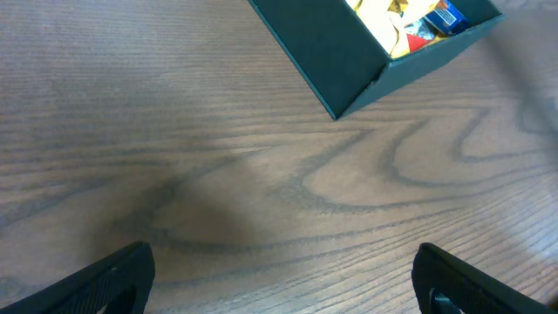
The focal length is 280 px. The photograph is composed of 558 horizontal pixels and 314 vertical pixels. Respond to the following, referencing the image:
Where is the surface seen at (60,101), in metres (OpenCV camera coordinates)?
(-0.149, -0.038, 0.190)

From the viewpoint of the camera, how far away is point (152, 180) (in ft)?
0.62

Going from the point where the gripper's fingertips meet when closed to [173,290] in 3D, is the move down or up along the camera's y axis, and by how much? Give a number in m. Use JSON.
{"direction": "down", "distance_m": 0.046}

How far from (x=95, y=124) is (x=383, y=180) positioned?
23.1 cm

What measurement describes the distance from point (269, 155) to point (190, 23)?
0.463 ft

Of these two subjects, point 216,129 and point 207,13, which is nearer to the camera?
point 216,129

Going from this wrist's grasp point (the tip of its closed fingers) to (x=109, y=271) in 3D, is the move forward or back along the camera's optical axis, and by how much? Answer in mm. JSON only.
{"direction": "back", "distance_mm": 22}

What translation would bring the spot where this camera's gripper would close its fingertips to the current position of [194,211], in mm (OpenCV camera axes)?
(-57, 3, 96)

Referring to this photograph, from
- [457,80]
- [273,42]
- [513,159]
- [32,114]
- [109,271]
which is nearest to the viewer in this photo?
[109,271]

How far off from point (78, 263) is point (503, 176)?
0.39 m

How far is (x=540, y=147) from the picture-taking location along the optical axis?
1.162 feet

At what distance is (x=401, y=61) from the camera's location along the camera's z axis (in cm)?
20.8

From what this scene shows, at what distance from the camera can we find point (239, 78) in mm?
245

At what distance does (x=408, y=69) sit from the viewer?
246 millimetres

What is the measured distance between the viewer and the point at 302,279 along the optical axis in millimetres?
196

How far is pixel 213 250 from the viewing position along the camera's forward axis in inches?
7.28

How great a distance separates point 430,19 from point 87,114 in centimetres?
33.2

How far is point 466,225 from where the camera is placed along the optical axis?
265mm

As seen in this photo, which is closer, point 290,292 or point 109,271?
point 109,271

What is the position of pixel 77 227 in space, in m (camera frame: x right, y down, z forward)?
(-0.121, 0.041, 0.166)

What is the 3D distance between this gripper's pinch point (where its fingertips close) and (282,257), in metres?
0.11

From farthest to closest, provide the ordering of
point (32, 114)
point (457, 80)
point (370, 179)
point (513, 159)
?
1. point (457, 80)
2. point (513, 159)
3. point (370, 179)
4. point (32, 114)

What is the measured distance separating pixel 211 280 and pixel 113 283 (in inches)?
4.39

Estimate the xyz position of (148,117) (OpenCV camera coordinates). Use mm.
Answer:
(-96, -29, 206)

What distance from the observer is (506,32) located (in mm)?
450

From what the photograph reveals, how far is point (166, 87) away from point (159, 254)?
124mm

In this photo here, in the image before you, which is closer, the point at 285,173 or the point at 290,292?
the point at 290,292
